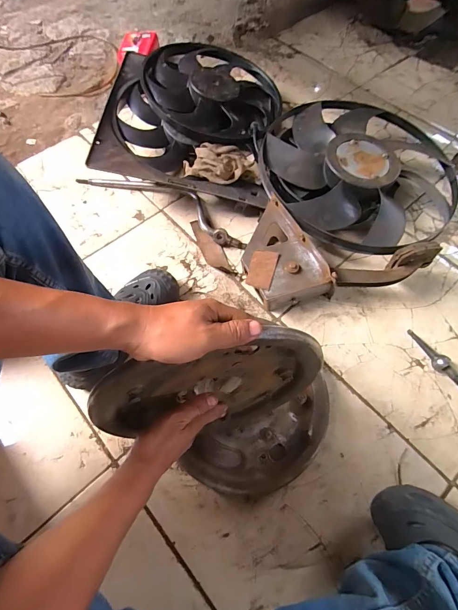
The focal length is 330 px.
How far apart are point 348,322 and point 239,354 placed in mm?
379

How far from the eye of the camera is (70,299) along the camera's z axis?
0.26 metres

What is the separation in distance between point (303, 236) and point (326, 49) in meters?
0.79

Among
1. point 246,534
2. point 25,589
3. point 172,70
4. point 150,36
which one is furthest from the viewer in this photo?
point 150,36

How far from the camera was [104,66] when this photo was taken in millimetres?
1059

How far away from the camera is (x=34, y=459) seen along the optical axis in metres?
0.55

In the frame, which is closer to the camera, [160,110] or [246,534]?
[246,534]

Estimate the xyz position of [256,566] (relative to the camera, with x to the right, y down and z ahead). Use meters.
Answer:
(0.041, 0.398, 0.502)

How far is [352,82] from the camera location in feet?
3.20

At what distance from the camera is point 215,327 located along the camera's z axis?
0.963 ft

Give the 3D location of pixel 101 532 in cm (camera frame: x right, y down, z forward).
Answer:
(-11.8, 21.0, 29.9)

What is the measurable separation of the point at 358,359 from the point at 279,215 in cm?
33.2

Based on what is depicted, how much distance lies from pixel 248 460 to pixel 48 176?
0.82m

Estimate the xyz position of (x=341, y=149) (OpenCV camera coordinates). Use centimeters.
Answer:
(25.0, -34.7, 73.2)

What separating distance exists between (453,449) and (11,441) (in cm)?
76.5

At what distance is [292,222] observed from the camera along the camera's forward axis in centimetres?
68.5

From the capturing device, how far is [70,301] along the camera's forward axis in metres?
0.26

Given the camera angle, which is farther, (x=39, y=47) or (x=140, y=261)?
(x=39, y=47)

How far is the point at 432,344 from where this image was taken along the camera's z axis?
65.1 centimetres

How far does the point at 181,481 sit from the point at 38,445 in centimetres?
26.1

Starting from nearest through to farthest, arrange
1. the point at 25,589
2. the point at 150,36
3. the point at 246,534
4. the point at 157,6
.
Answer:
1. the point at 25,589
2. the point at 246,534
3. the point at 150,36
4. the point at 157,6

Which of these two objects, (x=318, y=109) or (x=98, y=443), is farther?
(x=318, y=109)

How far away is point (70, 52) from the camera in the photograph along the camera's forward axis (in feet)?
3.46
